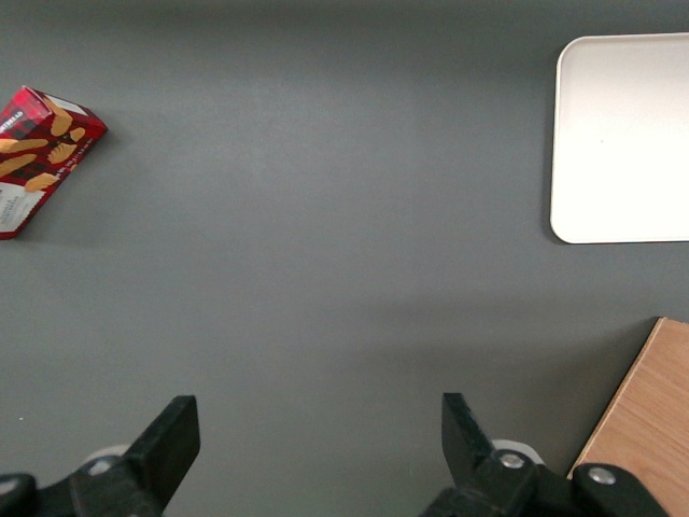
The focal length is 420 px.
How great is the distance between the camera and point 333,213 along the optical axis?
0.575m

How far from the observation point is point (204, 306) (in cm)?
59.8

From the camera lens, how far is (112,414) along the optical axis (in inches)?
24.63

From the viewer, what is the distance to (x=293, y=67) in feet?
1.794

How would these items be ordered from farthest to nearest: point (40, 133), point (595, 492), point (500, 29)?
point (500, 29) → point (40, 133) → point (595, 492)

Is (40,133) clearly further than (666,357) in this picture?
No

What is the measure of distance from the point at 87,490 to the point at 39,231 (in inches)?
24.65

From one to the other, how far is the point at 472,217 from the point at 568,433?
35.9cm

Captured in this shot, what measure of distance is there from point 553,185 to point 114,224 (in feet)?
1.995

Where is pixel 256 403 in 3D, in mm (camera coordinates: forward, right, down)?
(619, -135, 207)

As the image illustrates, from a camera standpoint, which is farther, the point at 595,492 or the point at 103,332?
the point at 103,332

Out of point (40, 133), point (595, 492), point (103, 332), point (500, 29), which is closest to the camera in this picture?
point (595, 492)

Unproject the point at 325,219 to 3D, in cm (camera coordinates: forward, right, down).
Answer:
(57.6, -3.0, -6.2)

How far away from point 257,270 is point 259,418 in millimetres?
224

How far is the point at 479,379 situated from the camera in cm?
60.9

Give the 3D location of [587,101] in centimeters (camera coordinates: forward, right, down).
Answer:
(54.6, 31.5, -21.4)

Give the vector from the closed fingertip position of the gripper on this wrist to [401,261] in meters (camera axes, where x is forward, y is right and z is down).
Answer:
(0.420, 0.086, -0.057)

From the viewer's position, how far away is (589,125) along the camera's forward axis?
55.0 centimetres

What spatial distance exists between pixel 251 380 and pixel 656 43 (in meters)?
0.709

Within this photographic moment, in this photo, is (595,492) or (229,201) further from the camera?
(229,201)

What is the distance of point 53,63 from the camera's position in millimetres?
551

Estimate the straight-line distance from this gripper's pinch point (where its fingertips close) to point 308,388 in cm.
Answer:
47.2

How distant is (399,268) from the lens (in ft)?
1.921

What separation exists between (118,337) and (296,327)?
261 mm

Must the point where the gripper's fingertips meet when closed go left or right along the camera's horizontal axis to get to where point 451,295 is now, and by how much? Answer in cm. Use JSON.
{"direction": "right", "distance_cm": 15.9}

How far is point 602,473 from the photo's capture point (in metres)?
0.094

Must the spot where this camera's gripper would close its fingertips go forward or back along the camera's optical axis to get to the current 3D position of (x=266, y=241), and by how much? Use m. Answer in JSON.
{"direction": "forward", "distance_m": 0.419}
